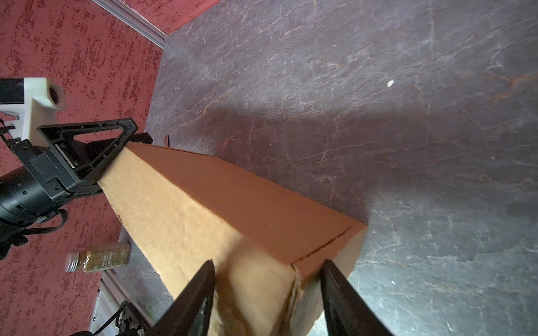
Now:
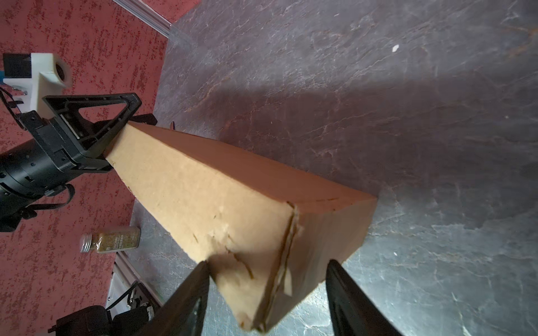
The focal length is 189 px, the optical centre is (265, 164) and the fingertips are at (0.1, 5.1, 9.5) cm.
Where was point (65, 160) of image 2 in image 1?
[59, 189]
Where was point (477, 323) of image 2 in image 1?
out of view
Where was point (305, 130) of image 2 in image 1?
[304, 155]
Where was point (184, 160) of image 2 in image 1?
[188, 201]
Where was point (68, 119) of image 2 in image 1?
[63, 149]
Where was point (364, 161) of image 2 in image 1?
[362, 190]
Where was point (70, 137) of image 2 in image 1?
[65, 167]
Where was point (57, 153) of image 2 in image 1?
[50, 183]
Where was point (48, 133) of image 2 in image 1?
[41, 163]
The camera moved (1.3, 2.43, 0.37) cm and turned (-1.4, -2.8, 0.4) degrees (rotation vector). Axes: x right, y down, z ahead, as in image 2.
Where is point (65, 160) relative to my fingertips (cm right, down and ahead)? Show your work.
Same point in image 1: (59, 189)
Lens distortion: small, but non-square pixels can throw off triangulation
Depth ≈ 19.8 cm
Right of the camera = (x − centre x) × depth ÷ focal length = (65 − 265) × 19.8 ÷ 189 = -21.0 cm
Down from the camera = (y − centre y) × depth ÷ focal length = (160 − 164) × 19.8 ÷ 189 = -0.4 cm
From the fingertips = (right, down, depth) − fingertips = (-21.0, -0.4, 19.8) − (0.1, 5.1, 9.5) = (-21.1, -5.5, 10.3) cm
Between the fingers? no
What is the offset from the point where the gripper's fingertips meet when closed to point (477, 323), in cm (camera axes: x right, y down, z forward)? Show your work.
Same point in image 1: out of view, so can't triangulate
Depth ≈ 14.2 cm
Right of the camera ≈ 16.0 cm
Down from the camera ≈ 11.2 cm
From the fingertips = (right, down, depth) − fingertips = (16.0, 11.2, 14.2) − (0.1, 5.1, 9.5) = (15.9, 6.1, 4.7) cm
Between the fingers? no
